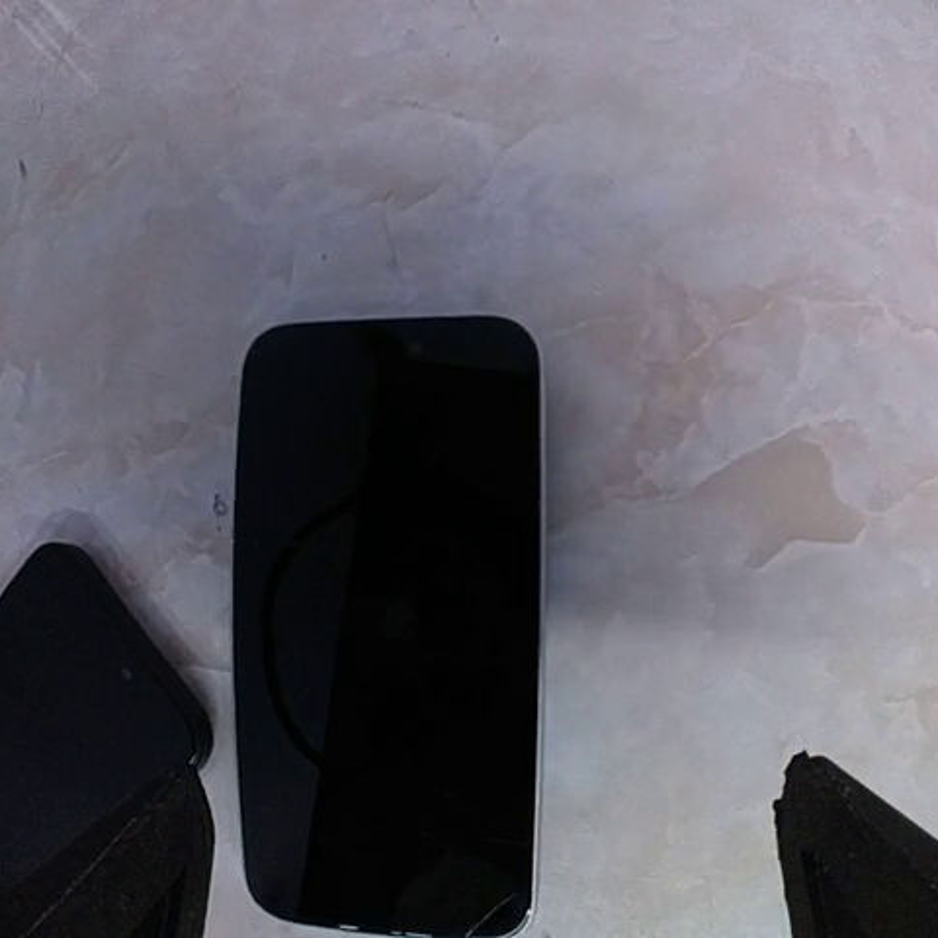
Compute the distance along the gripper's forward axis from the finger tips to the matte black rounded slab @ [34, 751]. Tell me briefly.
Close to 3.7 cm.
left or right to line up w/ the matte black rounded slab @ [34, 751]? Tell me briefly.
Hmm, left.
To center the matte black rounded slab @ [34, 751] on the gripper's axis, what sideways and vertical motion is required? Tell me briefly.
Move the gripper 12.1 cm left and 4.5 cm down.
